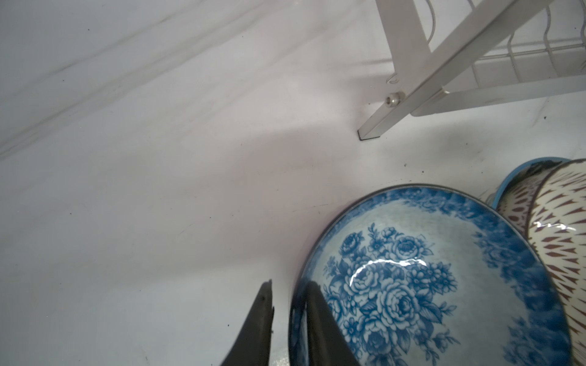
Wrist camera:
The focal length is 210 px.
In the image, should the blue floral bowl at 428,285 move up or down to reach the dish rack at 418,91?
Options: down | up
up
Camera stays still; the dish rack at 418,91 moves. Right or left to be horizontally centred?
Options: left | right
left
Does the gripper move away from the blue floral bowl at 428,285 when it travels right?
Options: No | Yes
No
